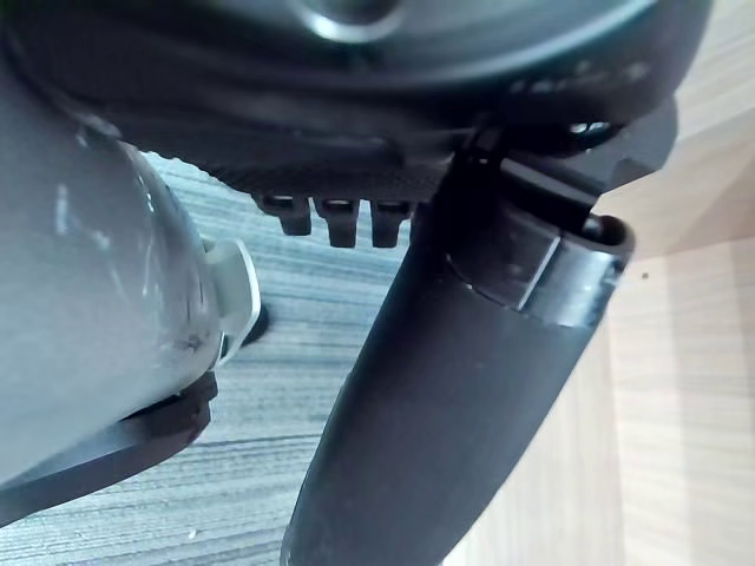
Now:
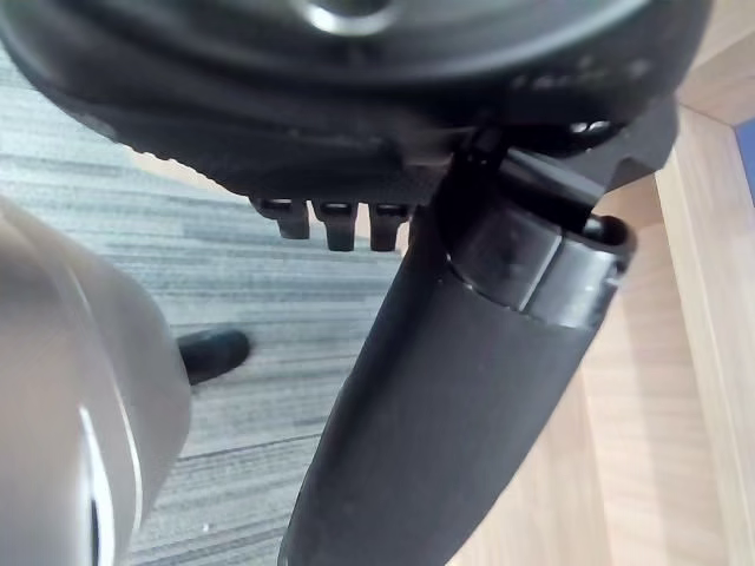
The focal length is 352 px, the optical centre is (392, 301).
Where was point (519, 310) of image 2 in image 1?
moved
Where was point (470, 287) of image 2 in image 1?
moved
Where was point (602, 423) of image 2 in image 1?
[632, 453]
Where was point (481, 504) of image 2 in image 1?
on the gripper
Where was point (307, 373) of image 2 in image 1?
[329, 360]
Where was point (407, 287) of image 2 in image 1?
on the gripper
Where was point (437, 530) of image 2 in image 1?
on the gripper
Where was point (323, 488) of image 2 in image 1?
on the gripper
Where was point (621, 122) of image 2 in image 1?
on the gripper
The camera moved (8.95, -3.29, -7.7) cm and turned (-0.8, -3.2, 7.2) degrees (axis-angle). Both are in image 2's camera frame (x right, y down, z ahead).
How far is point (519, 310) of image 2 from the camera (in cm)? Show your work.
Same point in image 1: it moved, so can't triangulate
Depth: about 4.8 cm
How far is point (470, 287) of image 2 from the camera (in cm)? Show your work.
Same point in image 1: it moved, so can't triangulate
Depth: about 4.8 cm
